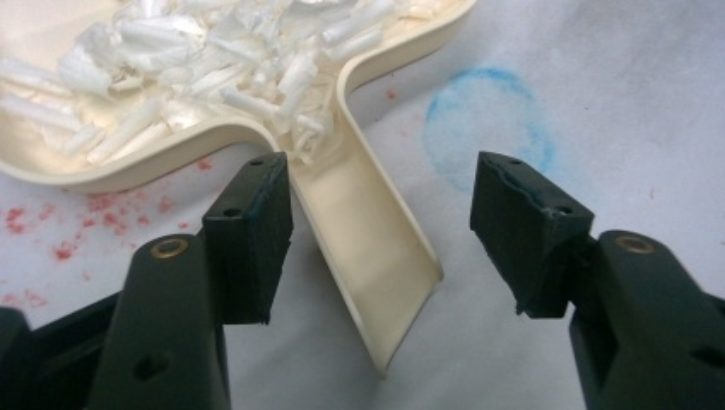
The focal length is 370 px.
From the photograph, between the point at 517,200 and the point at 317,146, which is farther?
the point at 317,146

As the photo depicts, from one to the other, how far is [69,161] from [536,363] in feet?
0.534

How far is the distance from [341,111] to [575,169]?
8.4cm

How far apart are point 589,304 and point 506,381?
5.4 centimetres

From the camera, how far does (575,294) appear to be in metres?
0.073

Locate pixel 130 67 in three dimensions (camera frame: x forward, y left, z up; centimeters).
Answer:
(10.6, 6.7, 4.0)

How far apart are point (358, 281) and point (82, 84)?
0.323ft

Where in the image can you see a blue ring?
(483, 118)

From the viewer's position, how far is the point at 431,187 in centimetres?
12.5

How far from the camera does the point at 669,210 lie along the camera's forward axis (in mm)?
125

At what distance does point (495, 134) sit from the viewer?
131 mm

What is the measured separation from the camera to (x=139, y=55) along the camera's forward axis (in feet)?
0.345

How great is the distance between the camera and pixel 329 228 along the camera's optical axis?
4.13 inches

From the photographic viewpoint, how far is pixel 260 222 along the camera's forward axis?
0.248 feet

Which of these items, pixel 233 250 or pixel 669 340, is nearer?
pixel 669 340

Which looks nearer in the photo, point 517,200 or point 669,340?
point 669,340

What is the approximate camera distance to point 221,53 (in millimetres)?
105

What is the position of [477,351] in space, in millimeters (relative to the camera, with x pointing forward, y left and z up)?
(113, -35, -44)
